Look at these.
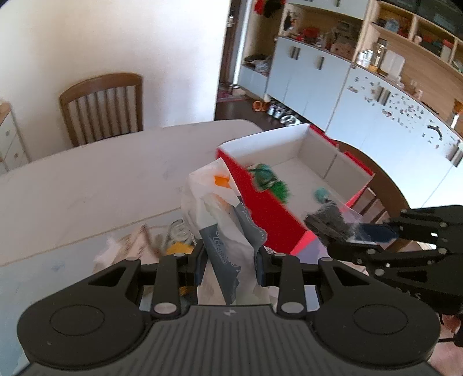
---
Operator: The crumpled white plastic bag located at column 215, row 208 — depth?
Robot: About 11.8 cm.
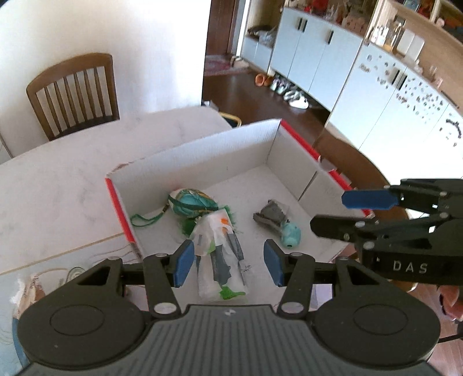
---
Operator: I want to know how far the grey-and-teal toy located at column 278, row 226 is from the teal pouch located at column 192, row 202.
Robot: About 12.9 cm.
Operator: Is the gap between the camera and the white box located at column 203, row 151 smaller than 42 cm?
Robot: Yes.
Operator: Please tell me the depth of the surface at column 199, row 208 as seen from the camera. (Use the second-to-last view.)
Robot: About 11.7 cm.
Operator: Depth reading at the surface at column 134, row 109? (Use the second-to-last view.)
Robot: About 104.2 cm.
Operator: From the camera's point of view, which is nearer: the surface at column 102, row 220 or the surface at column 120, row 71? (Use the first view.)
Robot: The surface at column 102, row 220.
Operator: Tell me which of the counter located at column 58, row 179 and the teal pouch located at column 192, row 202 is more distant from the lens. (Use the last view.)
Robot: The counter.
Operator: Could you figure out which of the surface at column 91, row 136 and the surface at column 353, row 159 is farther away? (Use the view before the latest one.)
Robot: The surface at column 91, row 136.
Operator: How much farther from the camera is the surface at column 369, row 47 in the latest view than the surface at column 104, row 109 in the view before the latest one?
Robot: 15.8 cm.
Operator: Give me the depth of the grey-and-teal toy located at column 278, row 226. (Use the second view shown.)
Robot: About 31.2 cm.
